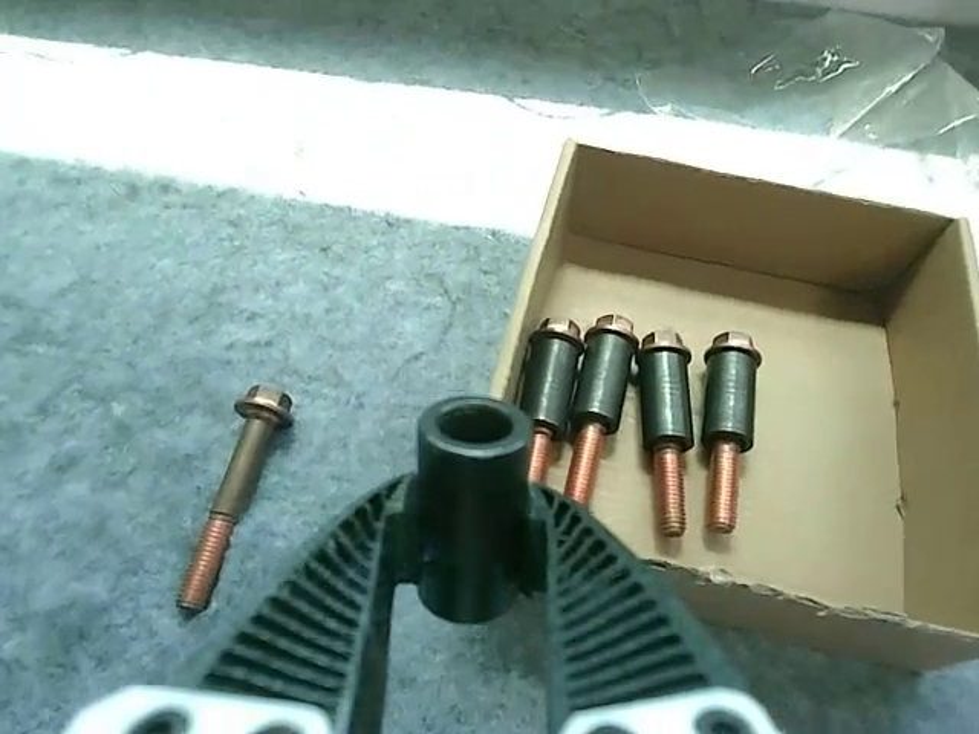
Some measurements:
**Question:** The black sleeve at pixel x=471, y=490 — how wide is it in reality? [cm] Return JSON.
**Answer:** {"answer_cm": 2.0}

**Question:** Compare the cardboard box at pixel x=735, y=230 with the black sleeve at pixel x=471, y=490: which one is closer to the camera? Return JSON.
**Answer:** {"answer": "black sleeve"}

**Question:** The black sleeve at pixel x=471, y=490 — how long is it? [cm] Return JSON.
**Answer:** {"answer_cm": 3.9}

